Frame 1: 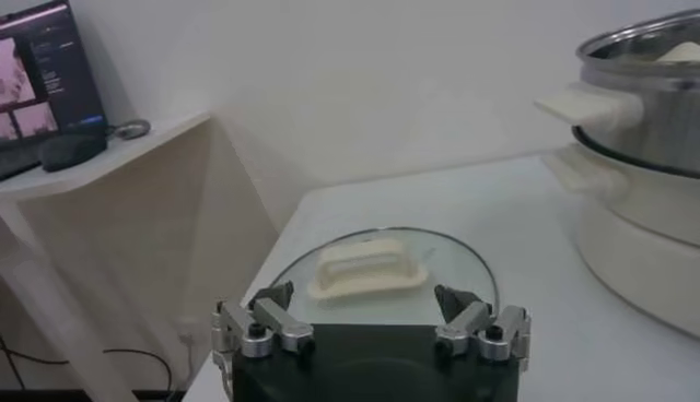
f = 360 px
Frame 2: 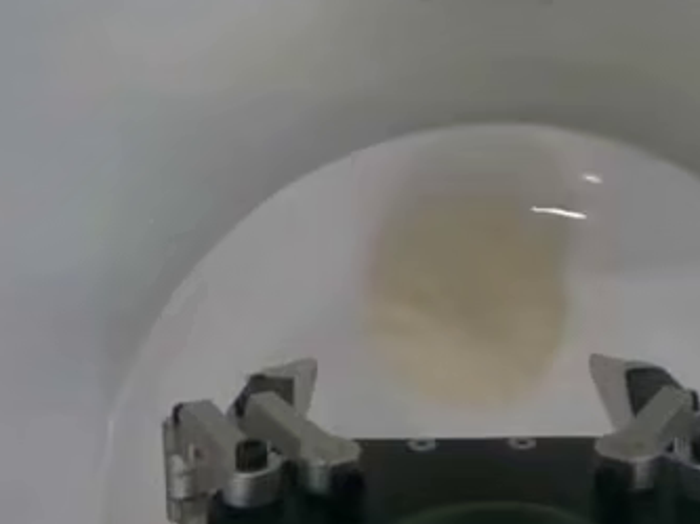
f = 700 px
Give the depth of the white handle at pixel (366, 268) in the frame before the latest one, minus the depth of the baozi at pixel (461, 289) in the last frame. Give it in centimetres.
11.2cm

